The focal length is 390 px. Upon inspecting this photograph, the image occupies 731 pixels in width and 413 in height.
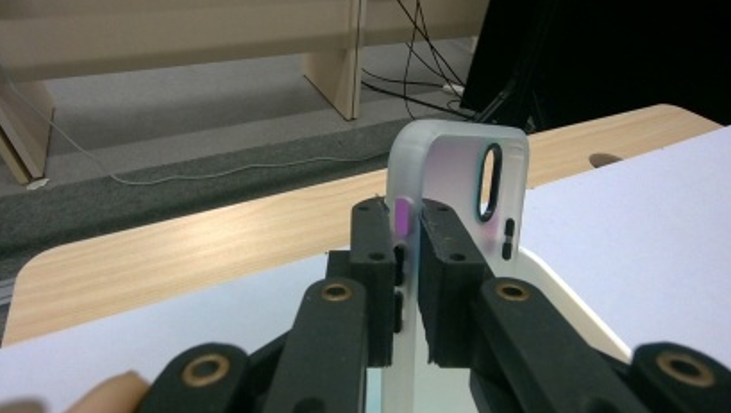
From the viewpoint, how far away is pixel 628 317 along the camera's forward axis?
0.679 feet

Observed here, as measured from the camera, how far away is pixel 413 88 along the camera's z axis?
1.81 metres

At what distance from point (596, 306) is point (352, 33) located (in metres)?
1.40

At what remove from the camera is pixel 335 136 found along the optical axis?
1.66 m

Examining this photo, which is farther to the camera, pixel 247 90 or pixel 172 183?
pixel 247 90

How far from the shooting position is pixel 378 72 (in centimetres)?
182.0

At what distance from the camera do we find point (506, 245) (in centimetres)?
17.4

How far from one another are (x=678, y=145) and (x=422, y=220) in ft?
0.93

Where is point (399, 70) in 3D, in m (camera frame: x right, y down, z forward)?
(0.162, -0.649, 1.841)

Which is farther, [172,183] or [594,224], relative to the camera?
[172,183]

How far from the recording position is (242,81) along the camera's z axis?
143.3 cm

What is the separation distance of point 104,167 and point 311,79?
2.531ft

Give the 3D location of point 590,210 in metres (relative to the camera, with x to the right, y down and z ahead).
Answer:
(0.156, 0.002, 0.266)

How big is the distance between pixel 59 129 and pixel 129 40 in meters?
0.37

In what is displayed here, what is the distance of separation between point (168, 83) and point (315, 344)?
1.48m

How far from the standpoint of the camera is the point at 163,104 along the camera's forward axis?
134.3 centimetres

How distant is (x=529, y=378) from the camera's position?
0.06 m

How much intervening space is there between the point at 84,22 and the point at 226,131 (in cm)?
51.8

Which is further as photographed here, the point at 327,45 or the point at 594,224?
the point at 327,45

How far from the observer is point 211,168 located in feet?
4.48

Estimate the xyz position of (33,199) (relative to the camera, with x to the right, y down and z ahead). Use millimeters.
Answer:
(-925, -20, 1069)

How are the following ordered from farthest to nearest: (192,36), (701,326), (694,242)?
(192,36)
(694,242)
(701,326)

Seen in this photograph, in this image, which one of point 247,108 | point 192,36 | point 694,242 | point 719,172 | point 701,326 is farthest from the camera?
point 247,108
